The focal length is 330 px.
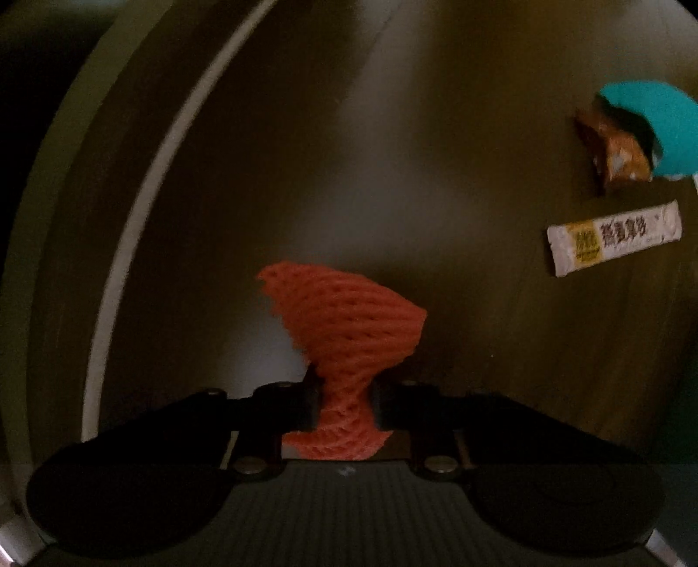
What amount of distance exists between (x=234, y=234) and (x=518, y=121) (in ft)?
0.722

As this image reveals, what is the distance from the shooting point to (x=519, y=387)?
206 mm

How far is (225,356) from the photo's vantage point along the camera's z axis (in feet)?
0.684

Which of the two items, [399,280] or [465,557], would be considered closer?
[465,557]

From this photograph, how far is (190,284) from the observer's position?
0.679ft

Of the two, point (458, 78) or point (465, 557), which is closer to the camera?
point (465, 557)

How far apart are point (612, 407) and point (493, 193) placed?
0.684 feet

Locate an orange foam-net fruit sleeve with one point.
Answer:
(349, 332)

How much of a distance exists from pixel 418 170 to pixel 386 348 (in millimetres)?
132

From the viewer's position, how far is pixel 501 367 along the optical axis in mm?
205

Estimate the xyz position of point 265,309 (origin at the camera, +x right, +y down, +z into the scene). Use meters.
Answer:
(-0.056, 0.008, 0.207)

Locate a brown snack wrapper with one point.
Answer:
(615, 153)

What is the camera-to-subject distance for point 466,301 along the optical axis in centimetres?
20.4

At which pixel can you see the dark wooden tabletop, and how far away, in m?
(436, 175), 0.200 m

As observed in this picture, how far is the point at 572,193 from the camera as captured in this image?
0.195 metres

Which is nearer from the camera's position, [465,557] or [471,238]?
[465,557]

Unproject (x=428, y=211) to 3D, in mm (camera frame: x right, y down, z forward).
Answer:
(49, -54, 202)

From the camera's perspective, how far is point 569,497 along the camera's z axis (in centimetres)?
4.3

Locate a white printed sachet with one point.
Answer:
(615,238)

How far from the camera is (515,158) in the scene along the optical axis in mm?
196

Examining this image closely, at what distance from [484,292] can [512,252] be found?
3.4 cm
